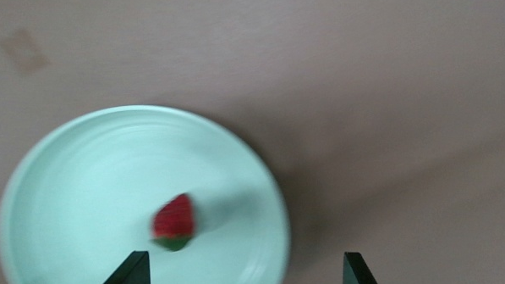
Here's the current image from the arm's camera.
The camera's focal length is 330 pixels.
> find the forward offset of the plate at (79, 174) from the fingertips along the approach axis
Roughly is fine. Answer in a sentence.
The gripper's remaining advance to be level with the plate at (79, 174) is 8 centimetres.
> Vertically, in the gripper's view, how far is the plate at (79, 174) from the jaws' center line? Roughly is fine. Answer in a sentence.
The tool-frame vertical offset from the gripper line to the plate at (79, 174) comes out to 3 centimetres up.
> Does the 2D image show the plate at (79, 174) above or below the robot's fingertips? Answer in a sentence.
In the 2D image, the plate at (79, 174) is above the robot's fingertips.
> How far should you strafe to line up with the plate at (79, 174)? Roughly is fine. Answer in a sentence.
The left/right displacement of the plate at (79, 174) relative to the tool tip is 13 centimetres left.
